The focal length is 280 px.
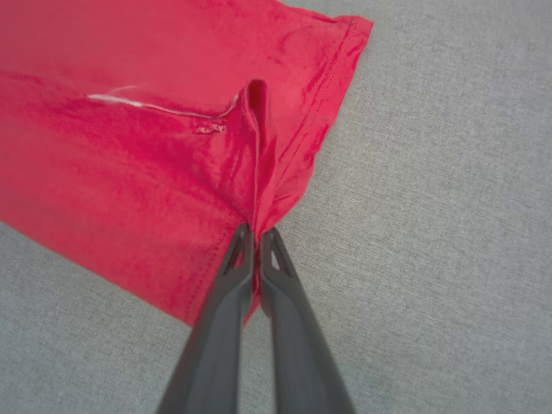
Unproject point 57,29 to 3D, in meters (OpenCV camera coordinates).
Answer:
(-0.160, -0.131, 0.185)

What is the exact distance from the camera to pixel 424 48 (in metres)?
0.217

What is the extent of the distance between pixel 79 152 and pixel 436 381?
0.847 feet

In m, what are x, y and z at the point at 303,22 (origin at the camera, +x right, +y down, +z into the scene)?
(0.019, -0.128, 0.196)

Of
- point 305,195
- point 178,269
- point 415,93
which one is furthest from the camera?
point 415,93

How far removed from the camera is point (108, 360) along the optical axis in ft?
0.543

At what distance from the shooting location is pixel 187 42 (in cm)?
18.9

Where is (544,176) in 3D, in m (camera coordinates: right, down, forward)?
(0.178, -0.021, 0.201)

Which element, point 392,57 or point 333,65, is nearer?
point 333,65

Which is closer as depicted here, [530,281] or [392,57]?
[530,281]

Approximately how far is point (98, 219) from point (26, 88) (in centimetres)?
11.0

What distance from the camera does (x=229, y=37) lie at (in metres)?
0.192

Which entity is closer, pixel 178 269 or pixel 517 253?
pixel 178 269

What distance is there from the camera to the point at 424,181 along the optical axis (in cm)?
19.2

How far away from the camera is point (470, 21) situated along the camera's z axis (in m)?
0.230

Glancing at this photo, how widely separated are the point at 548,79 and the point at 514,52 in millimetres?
32

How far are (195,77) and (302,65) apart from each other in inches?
2.80

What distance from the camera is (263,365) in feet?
0.552

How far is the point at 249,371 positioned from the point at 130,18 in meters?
0.254

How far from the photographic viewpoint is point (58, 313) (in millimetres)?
167

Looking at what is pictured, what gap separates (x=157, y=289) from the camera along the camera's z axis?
0.162 m

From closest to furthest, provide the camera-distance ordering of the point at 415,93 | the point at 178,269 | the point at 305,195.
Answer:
1. the point at 178,269
2. the point at 305,195
3. the point at 415,93

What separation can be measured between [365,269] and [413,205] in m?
0.052
